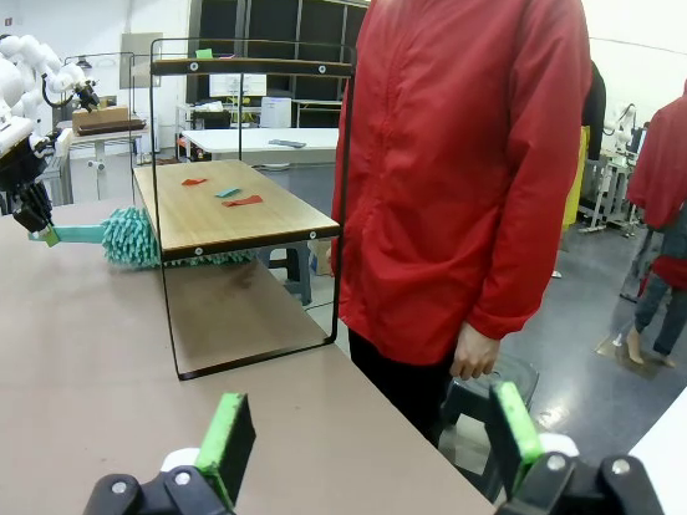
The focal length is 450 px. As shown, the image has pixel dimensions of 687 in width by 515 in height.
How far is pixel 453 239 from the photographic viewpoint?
0.578 metres

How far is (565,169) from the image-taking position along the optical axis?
487 mm

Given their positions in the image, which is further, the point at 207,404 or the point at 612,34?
the point at 612,34

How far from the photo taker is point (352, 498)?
1.164 feet

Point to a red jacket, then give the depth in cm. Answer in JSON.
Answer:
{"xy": [476, 147], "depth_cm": 53.5}

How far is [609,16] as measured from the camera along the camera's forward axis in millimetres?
4407

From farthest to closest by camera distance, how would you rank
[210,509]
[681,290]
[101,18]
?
[101,18]
[681,290]
[210,509]

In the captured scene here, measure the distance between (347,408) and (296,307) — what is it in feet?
0.736

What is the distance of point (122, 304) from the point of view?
61.8 cm

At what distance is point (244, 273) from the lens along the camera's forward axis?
2.456 ft

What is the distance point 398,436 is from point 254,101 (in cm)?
565.4

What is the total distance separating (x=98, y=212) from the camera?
39.15 inches

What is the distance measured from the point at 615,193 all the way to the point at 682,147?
2.971m

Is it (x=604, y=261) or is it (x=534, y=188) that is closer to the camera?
(x=534, y=188)

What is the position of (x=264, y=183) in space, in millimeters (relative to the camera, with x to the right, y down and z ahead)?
(-119, -112, 662)

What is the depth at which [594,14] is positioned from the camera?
4537 millimetres

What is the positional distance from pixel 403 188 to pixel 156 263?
1.451ft

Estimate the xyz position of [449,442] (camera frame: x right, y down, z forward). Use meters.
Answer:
(0.363, 0.630, 1.410)
